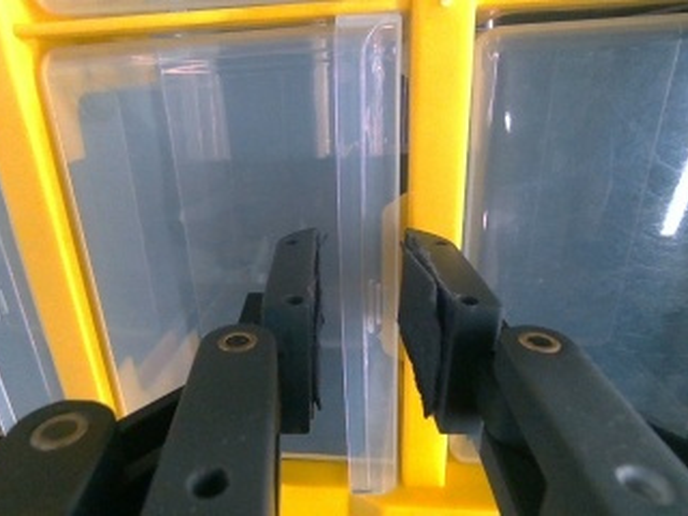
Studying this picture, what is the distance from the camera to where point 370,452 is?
0.367 ft

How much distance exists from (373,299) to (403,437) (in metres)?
0.038

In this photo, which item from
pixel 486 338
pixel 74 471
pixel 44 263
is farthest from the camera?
pixel 44 263

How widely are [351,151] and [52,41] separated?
63 millimetres

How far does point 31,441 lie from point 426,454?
0.280 ft

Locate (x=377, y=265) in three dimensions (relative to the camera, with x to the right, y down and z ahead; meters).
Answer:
(0.007, 0.002, 0.096)

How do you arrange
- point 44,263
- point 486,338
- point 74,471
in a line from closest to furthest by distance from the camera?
1. point 74,471
2. point 486,338
3. point 44,263

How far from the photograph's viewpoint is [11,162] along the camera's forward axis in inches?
3.52

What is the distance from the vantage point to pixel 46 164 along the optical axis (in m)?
0.092

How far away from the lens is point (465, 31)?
3.35 inches

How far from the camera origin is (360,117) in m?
0.087

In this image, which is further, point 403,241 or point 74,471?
point 403,241

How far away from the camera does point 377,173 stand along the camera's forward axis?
0.295 feet

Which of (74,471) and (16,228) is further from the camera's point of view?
(16,228)

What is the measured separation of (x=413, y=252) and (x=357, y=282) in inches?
0.56

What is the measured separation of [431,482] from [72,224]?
0.106 meters

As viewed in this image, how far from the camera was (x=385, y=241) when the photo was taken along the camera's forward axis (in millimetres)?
94

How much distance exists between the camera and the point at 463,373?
0.256 ft

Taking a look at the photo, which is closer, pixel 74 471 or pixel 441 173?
pixel 74 471

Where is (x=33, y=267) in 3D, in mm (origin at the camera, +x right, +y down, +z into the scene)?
(-67, 2, 98)

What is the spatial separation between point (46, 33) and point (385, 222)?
7.7cm

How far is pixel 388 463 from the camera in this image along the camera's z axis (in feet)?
0.372

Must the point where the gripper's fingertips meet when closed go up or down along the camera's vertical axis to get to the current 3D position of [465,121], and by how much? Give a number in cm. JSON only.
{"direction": "up", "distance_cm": 3.1}

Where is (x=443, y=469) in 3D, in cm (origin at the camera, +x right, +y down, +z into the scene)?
(2.4, 5.2, 11.6)

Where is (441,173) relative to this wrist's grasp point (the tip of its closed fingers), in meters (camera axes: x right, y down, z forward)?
(0.014, -0.022, -0.026)

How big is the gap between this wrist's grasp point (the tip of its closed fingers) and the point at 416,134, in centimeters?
4.1

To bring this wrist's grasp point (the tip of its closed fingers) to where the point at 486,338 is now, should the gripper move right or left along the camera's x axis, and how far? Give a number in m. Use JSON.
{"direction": "right", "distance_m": 0.019}
